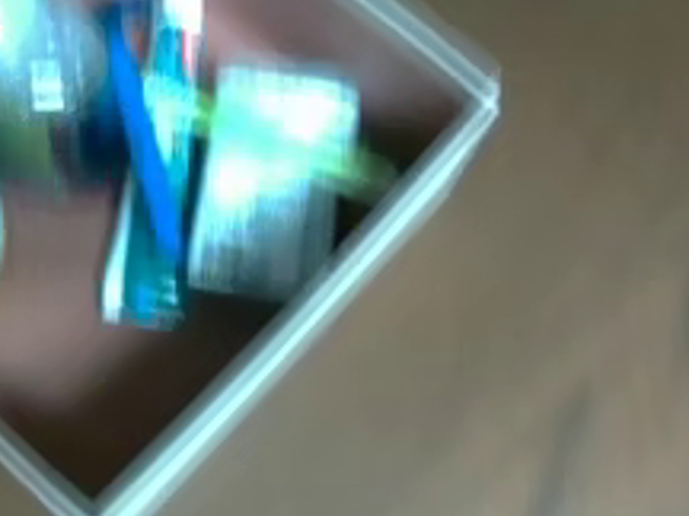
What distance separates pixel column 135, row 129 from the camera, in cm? 38.2 cm
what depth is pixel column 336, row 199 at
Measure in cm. 39.3 cm
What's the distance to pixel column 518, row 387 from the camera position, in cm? 41.4 cm
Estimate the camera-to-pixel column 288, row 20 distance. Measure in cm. 39.8 cm
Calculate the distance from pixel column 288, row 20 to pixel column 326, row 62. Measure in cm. 2.2 cm
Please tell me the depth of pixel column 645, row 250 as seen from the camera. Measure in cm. 43.7 cm
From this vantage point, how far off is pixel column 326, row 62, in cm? 40.4 cm
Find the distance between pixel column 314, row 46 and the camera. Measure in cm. 40.3 cm
